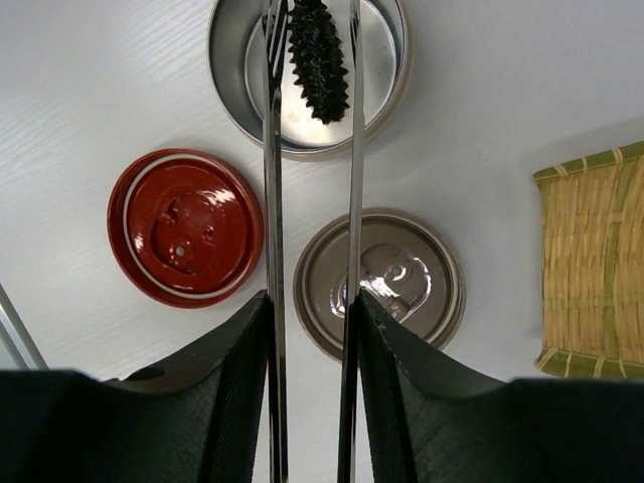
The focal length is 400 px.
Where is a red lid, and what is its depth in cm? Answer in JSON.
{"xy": [186, 223], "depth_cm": 29.4}
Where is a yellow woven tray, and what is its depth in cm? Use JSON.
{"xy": [594, 193], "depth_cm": 22.5}
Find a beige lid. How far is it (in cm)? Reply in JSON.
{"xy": [410, 269], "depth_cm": 27.3}
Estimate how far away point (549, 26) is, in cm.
23.3
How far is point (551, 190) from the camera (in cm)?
22.6
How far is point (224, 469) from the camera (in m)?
0.077
